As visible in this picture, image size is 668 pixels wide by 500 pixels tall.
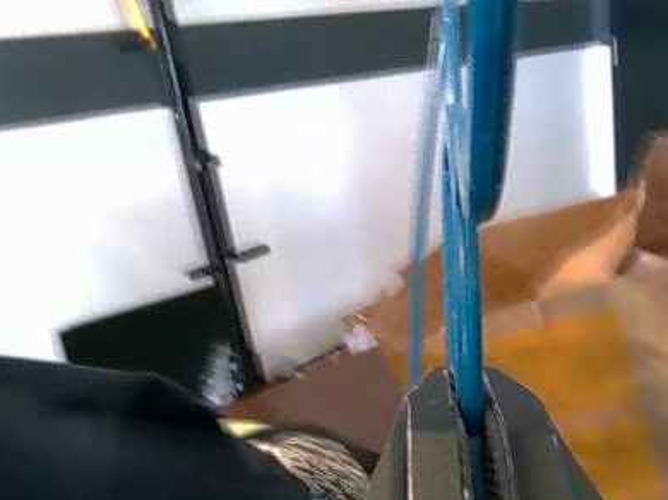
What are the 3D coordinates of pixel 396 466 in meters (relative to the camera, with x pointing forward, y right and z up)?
(0.079, 0.007, -0.025)

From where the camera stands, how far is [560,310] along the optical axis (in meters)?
0.218

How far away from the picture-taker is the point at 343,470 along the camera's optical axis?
1.299 ft

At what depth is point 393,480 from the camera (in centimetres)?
7.7

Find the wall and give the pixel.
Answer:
[12,235]

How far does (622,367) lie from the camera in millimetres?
215

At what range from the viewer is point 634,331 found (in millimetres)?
214

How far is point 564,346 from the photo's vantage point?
0.220 m

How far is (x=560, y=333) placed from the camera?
220 millimetres

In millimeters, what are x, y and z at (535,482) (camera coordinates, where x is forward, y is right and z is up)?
(72, 22, -26)

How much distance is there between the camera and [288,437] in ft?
1.418

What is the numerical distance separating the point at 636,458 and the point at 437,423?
163 mm
